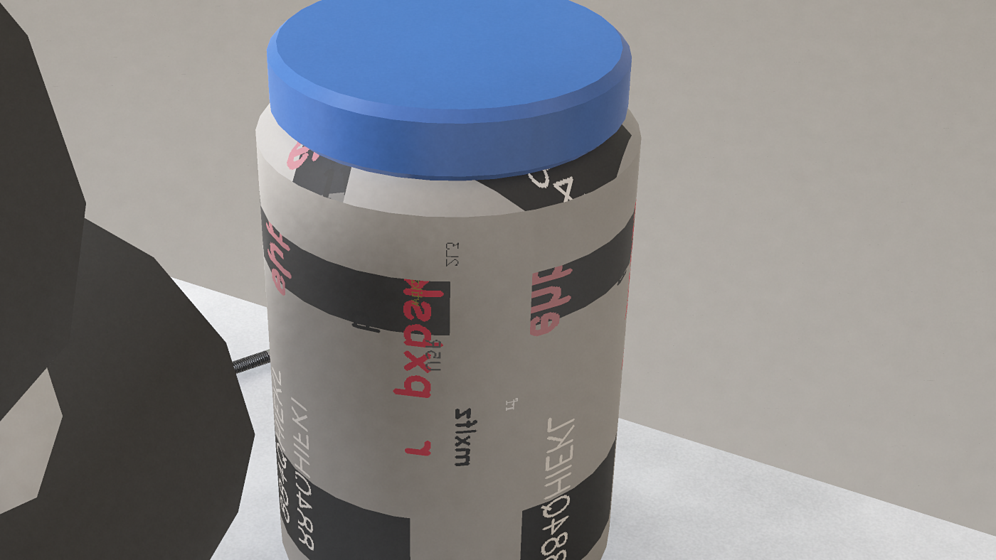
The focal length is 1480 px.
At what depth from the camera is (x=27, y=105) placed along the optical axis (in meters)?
0.151

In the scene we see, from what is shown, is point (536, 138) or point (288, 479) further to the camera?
point (288, 479)

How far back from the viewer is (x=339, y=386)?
309 millimetres

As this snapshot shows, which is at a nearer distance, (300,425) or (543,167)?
(543,167)

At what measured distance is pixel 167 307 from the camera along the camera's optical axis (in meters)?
0.247

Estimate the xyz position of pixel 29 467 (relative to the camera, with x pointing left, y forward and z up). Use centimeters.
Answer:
(6.5, 20.4, -2.6)

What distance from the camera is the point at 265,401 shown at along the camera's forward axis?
42.2 centimetres

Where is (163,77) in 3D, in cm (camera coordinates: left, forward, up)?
(62.6, 277.2, 37.9)

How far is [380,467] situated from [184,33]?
2775 mm

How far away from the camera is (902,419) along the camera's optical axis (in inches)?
74.26

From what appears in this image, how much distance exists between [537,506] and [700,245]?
196.8cm

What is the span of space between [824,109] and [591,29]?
249.1 cm

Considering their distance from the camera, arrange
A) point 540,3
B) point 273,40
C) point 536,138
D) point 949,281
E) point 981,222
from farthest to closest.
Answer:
1. point 981,222
2. point 949,281
3. point 540,3
4. point 273,40
5. point 536,138

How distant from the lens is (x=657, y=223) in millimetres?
2324

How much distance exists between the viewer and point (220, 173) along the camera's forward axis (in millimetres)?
2435

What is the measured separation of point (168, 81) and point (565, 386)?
2556 mm

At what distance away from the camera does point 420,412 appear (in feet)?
1.000

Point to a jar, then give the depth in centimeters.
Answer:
[447, 276], 28.8 centimeters
